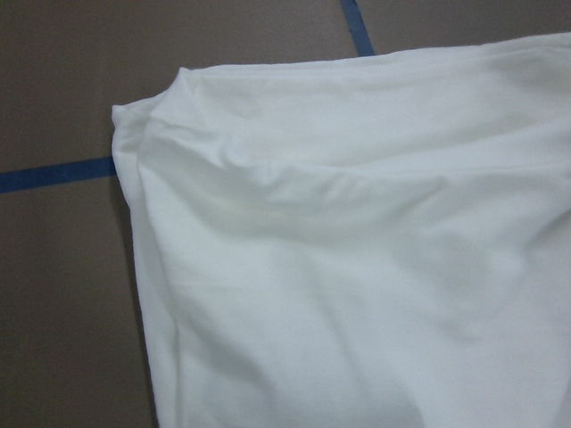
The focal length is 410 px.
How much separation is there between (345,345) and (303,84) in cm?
13.3

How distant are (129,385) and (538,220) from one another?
209mm

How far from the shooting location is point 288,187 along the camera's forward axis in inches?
7.62

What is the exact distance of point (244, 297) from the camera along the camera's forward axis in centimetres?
18.4

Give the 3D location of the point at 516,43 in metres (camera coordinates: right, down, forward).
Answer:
(0.134, -0.101, 0.241)

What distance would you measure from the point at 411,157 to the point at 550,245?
84mm

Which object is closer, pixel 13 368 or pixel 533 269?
pixel 13 368

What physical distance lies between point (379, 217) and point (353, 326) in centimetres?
5.3

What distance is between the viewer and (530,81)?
0.23 m

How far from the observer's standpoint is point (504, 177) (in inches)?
8.21

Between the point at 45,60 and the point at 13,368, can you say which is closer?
the point at 13,368

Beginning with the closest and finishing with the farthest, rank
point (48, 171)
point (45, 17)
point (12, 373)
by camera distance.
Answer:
point (12, 373), point (48, 171), point (45, 17)

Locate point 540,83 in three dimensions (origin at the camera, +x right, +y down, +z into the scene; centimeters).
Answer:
(14.3, -7.5, 23.3)

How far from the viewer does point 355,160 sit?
20.9cm

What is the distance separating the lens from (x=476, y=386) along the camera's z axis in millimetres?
189

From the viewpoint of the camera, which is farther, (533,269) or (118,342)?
(533,269)

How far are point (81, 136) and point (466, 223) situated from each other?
0.19 meters

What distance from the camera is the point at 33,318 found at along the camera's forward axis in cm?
17.7

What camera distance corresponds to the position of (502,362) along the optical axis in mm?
194

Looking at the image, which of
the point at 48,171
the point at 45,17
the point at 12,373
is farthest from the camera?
the point at 45,17

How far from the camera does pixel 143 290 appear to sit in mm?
182

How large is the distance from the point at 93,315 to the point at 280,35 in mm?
174

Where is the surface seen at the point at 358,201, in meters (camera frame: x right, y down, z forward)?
(0.034, -0.007, 0.197)
